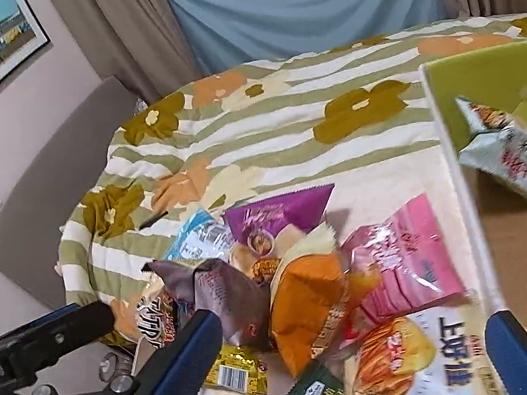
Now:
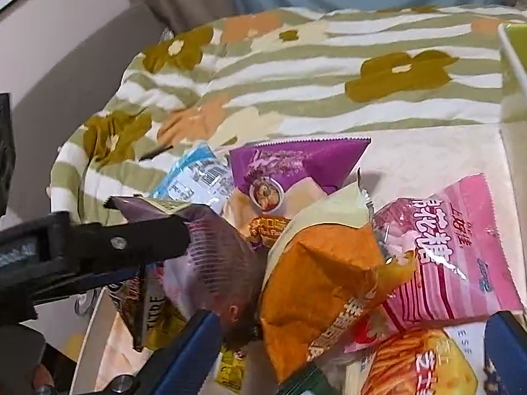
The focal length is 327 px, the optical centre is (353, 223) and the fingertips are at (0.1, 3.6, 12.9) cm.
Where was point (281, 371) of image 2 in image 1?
[294, 368]
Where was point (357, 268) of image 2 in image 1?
[327, 280]
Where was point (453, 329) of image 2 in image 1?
[413, 314]
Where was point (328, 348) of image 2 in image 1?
[327, 347]
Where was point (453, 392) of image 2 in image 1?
[416, 356]
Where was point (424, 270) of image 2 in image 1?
[384, 276]
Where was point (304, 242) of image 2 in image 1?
[291, 271]
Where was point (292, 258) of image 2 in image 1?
[286, 284]
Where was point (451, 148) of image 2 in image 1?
[401, 176]
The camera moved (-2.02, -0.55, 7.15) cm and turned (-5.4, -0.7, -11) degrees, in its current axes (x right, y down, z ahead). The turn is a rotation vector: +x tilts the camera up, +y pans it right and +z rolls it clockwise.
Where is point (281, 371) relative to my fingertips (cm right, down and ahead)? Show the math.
Match in image 1: (294, 368)
Lens distortion: large, but it has little effect on this depth
With the camera's turn undone = (294, 368) rotated by (5.4, 0.7, 11) degrees = (277, 320)
Shift in y = 320 − 371 = -51 px
Pixels from centre = 320 − 223 = 97 px
Depth = (focal length × move down − pixels from centre × move ahead) / shift = (327 × (-0.55) − 97 × 7.15) / (-51) = (-179.85 − 693.55) / (-51) = -873.4 / (-51) = 17.1 cm
Right of the camera ≈ -4.1 cm
Down from the camera ≈ 8.5 cm
Offset = (right, down, depth) − fingertips = (-4.1, 8.5, 17.1) − (0.1, 3.6, 12.9) = (-4.2, 4.9, 4.2) cm
Between the fingers? no
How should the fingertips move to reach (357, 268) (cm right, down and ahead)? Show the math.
Match in image 1: (327, 280)
Lens distortion: small
With the camera's turn undone = (327, 280) rotated by (5.4, 0.7, 11) degrees = (324, 243)
Shift in x = 324 − 357 = -33 px
Pixels from centre = 324 − 353 = -29 px
Depth = (focal length × move right − pixels from centre × move ahead) / shift = (327 × (-2.02) − (-29) × 7.15) / (-33) = (-660.54 − (-207.35)) / (-33) = -453.19 / (-33) = 13.7 cm
Right of the camera = (x − centre x) × depth / focal length = (357 − 353) × 13.7 / 327 = 0.2 cm
Down from the camera = (y − centre y) × depth / focal length = (268 − 223) × 13.7 / 327 = 1.9 cm
Offset = (right, down, depth) − fingertips = (0.2, 1.9, 13.7) − (0.1, 3.6, 12.9) = (0.1, -1.7, 0.8) cm
Between the fingers? maybe
